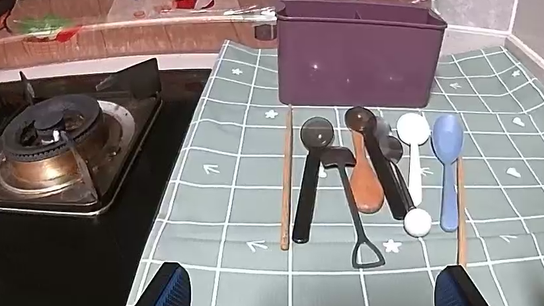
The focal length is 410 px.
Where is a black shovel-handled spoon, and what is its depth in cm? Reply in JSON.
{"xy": [354, 206], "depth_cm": 32.9}
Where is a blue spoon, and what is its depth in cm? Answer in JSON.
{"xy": [447, 163], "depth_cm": 38.4}
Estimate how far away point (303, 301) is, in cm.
25.5
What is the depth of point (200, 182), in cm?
34.9
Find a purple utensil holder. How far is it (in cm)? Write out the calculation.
Location: (359, 61)
Edges: (277, 49), (439, 57)
Span in the image = √((439 - 277)² + (57 - 49)²) = 162 px
Physical span ≈ 18.3 cm
Distance from the camera = focal length · physical span / span in the image = 410 · 18.3 / 162 = 46.3 cm
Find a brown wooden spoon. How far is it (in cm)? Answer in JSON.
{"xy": [366, 170], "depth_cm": 36.6}
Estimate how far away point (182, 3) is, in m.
0.56
